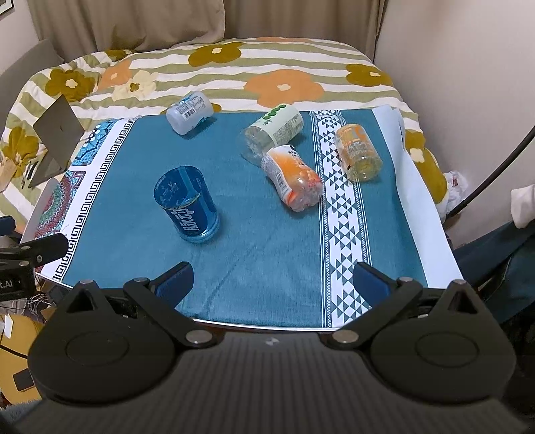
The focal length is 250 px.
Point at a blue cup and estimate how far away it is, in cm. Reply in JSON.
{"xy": [181, 192], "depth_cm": 32.2}
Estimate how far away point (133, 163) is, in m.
0.42
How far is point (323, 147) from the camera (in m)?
0.43
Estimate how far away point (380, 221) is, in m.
0.34
